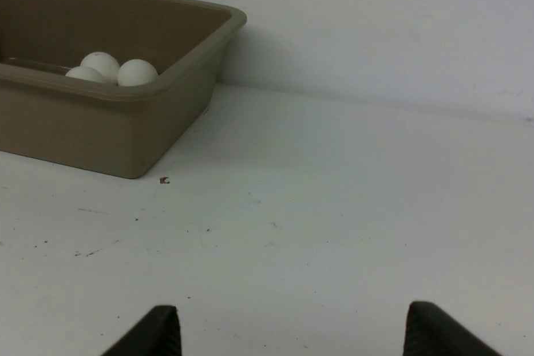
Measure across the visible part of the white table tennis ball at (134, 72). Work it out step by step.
Physical size ≈ 3.7 cm
Endpoints: (118, 75), (155, 69)
Size in the image = √((155 - 118)² + (75 - 69)²) = 37 px
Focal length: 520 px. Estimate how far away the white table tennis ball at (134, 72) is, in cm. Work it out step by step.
Depth = focal length × physical size / size in the image = 520 × 3.7 / 37 = 52.0 cm
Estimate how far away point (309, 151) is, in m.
0.48
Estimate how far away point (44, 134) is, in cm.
40.6
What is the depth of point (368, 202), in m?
0.43
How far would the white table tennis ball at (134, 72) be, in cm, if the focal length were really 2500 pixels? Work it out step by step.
Depth = focal length × physical size / size in the image = 2500 × 3.7 / 37 = 250.0 cm
